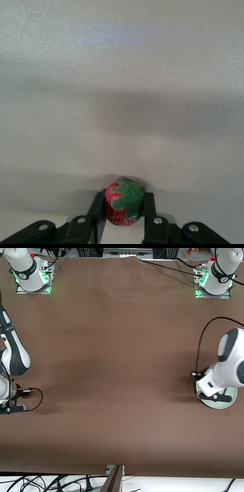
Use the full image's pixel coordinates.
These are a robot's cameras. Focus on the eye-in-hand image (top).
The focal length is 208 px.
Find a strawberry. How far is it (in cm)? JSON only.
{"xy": [123, 203], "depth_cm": 13.6}
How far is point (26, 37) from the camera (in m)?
0.127
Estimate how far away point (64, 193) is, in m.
0.157
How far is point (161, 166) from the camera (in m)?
0.153
